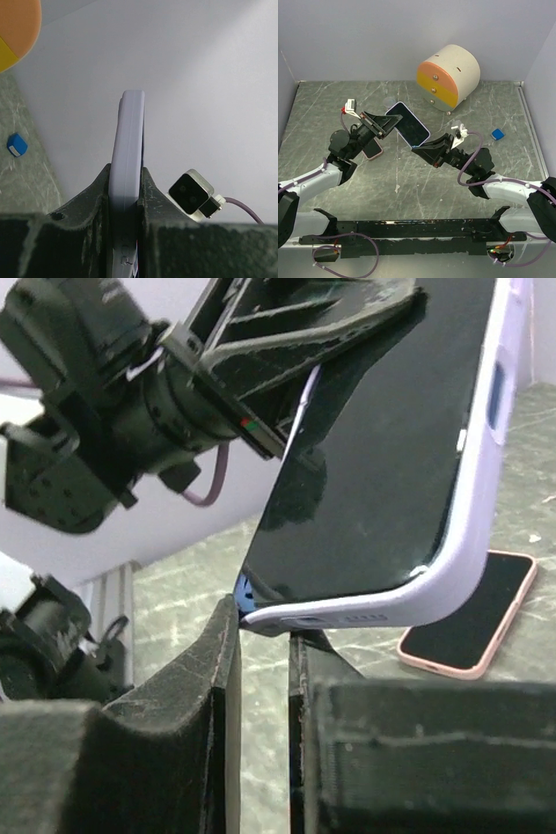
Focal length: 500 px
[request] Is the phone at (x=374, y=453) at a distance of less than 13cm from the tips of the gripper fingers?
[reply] Yes
